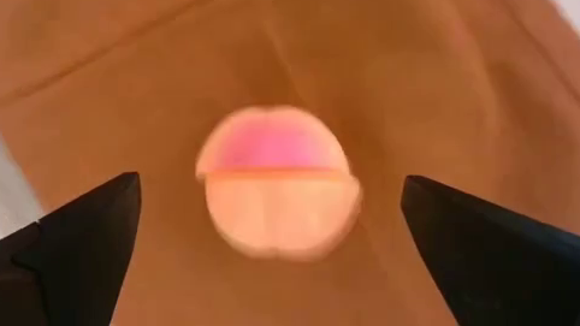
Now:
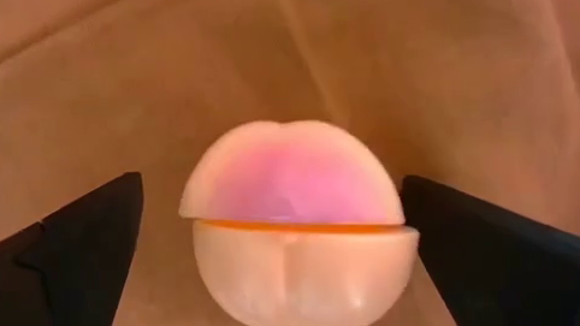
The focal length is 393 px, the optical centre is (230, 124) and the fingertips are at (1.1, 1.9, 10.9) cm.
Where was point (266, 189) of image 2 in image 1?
[253, 148]
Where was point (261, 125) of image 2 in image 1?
[252, 109]
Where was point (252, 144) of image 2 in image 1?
[245, 122]
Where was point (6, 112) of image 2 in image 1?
[76, 108]
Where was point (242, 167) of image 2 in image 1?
[238, 135]
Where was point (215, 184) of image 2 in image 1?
[220, 150]
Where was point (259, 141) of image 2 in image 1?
[250, 119]
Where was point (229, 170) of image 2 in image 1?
[229, 137]
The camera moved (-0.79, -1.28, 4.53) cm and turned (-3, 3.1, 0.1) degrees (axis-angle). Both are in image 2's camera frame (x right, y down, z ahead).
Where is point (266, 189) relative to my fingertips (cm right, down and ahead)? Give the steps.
Match in image 1: (253, 148)
Lens distortion: small
With the camera's turn undone = (253, 148) rotated by (3, -3.1, -0.1) degrees = (232, 127)
Disparity in y = 127 − 189 = -62 px
Pixels from centre = 127 − 124 = 3 px
Depth = (focal length × move down − pixels from centre × move ahead) ÷ disparity = (393 × (-1.28) − 3 × 4.53) ÷ (-62) = (-503.04 − 13.59) ÷ (-62) = -516.63 ÷ (-62) = 8.3 cm
Right of the camera = (x − centre x) × depth ÷ focal length = (266 − 230) × 8.3 ÷ 393 = 0.8 cm
Down from the camera = (y − centre y) × depth ÷ focal length = (189 − 124) × 8.3 ÷ 393 = 1.4 cm
From the fingertips = (right, down, depth) − fingertips = (0.8, 1.4, 8.3) − (1.1, 1.9, 10.9) = (-0.3, -0.5, -2.6) cm
Between the fingers? maybe
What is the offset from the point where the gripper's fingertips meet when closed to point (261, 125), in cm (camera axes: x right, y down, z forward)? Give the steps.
Match in image 1: (252, 109)
Lens distortion: small
With the camera's turn undone = (252, 109) rotated by (3, -3.1, -0.1) degrees = (231, 88)
Disparity in y = 88 − 125 = -37 px
Pixels from centre = 88 − 124 = -36 px
Depth = (focal length × move down − pixels from centre × move ahead) ÷ disparity = (393 × (-1.28) − (-36) × 4.53) ÷ (-37) = (-503.04 − (-163.08)) ÷ (-37) = -339.96 ÷ (-37) = 9.2 cm
Right of the camera = (x − centre x) × depth ÷ focal length = (261 − 230) × 9.2 ÷ 393 = 0.7 cm
Down from the camera = (y − centre y) × depth ÷ focal length = (125 − 124) × 9.2 ÷ 393 = 0.0 cm
From the fingertips = (right, down, depth) − fingertips = (0.7, 0.0, 9.2) − (1.1, 1.9, 10.9) = (-0.4, -1.9, -1.7) cm
Between the fingers? no
